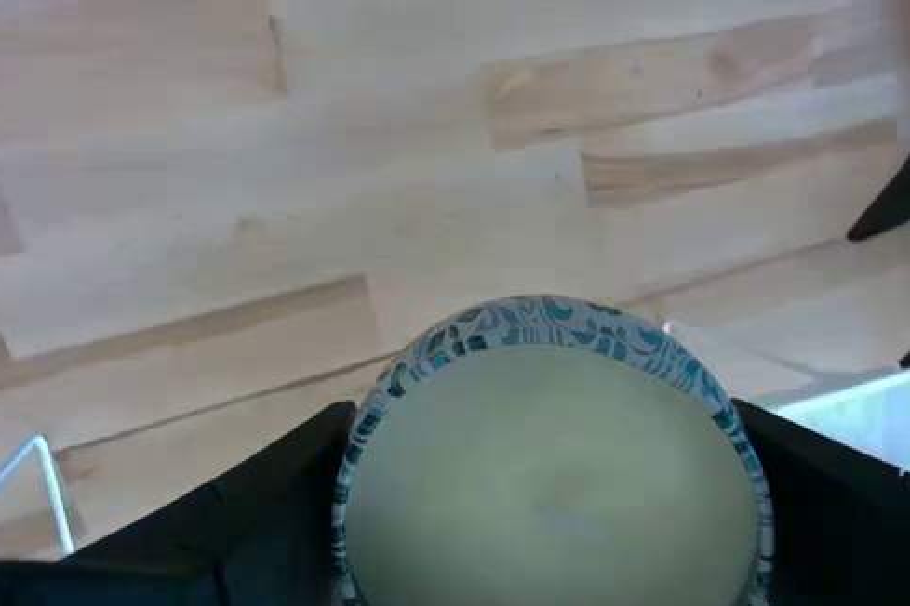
### How far does the camera sit from the round candle tin at (x=551, y=512) (centimeters)? No need to be exact. Tell me briefly.
9 cm from the camera.

